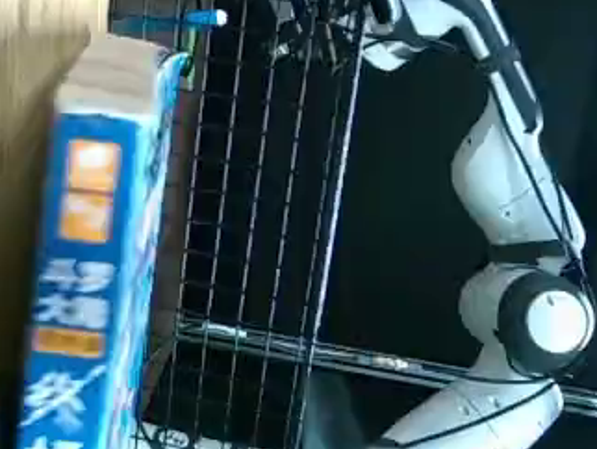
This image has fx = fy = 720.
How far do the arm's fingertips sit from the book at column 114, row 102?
The book at column 114, row 102 is 7.2 cm away.
